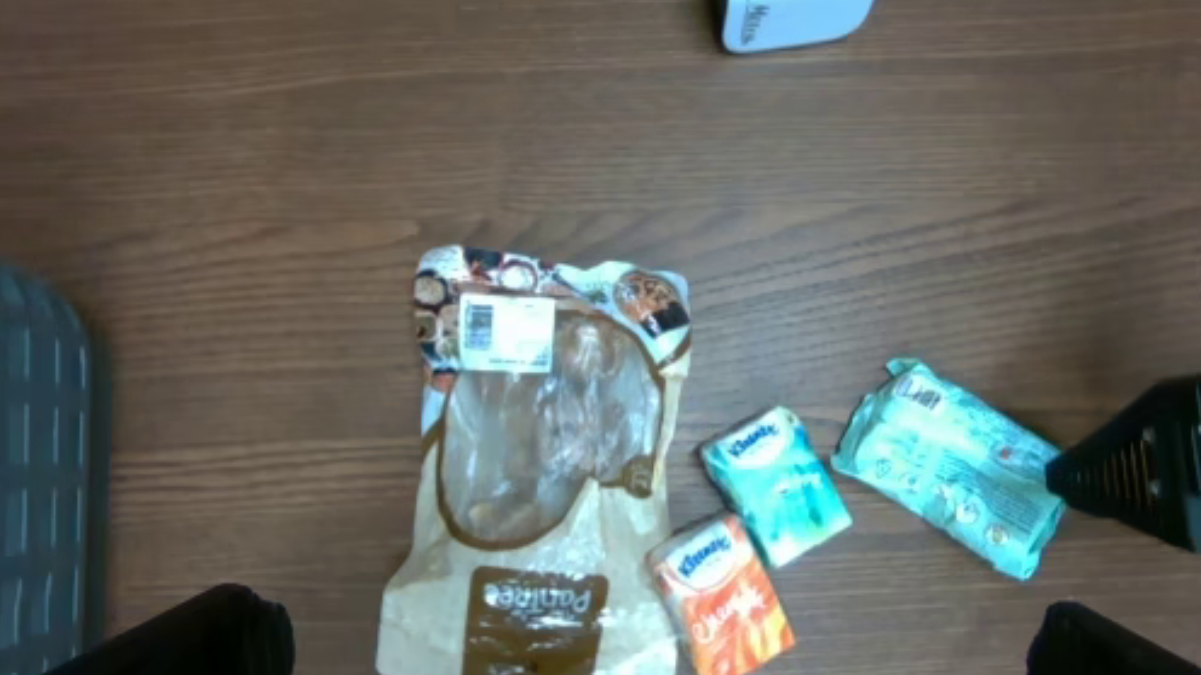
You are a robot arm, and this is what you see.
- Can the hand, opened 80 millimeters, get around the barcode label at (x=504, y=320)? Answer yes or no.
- yes
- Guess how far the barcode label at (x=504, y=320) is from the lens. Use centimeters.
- 41.0 centimeters
